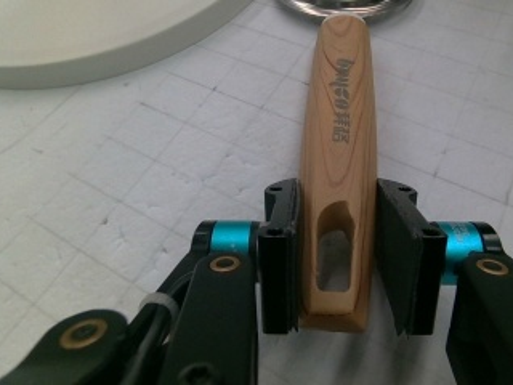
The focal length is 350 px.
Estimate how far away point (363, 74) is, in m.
0.11
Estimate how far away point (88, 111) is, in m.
0.14
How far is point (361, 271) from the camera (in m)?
0.08
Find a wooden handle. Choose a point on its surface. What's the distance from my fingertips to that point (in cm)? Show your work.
Where the fingertips would meet: pixel (332, 215), depth ≈ 11.4 cm
Wooden handle: pixel (339, 135), depth ≈ 9.2 cm
Ahead = object depth − fingertip depth = 9.2 − 11.4 = -2.2 cm
Right of the fingertips ≈ 0.0 cm
Down from the fingertips ≈ -2.2 cm
Distance = √(ahead² + right² + down²) = √((-2.2)² + 0.0² + (-2.2)²) = 3.1 cm
